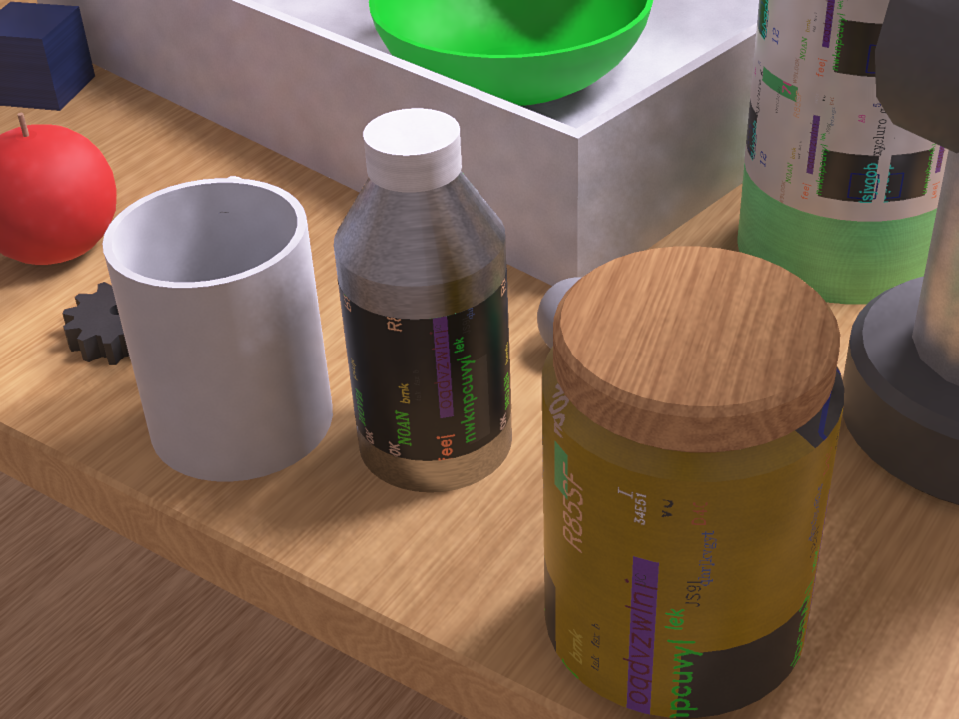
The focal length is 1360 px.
Of the jar at (686, 475) and the bowl at (513, 37), the one sitting further away is the bowl.
The image puts the bottle at (425, 310) at a depth of 43.0 centimetres.
A string stretched from the bowl at (513, 37) to the jar at (686, 475) would measure 46.6 centimetres.
Looking at point (171, 452) and the cube at (42, 55), what sits nearer the lens is point (171, 452).
The bottle at (425, 310) lies at a distance from the cube at (42, 55) of about 37.0 centimetres.
The depth of point (639, 716) is 40.1 centimetres.
The image puts point (474, 307) at a depth of 43.7 centimetres.
In this photo, of point (71, 38) and point (418, 645), the one closer to the camera is point (418, 645).
